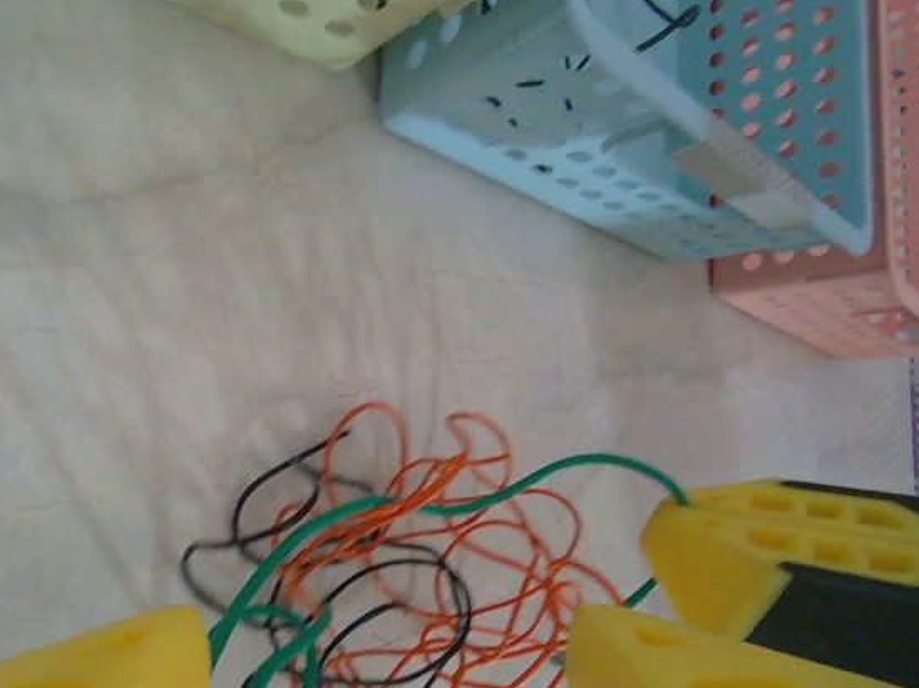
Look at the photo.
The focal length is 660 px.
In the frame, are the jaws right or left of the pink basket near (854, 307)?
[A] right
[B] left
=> [B]
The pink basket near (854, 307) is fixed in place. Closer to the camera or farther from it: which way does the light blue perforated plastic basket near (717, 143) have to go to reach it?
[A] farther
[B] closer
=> [A]
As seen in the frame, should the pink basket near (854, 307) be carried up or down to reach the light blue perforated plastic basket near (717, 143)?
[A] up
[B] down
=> [A]
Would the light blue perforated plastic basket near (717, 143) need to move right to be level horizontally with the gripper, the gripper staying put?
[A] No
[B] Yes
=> [A]
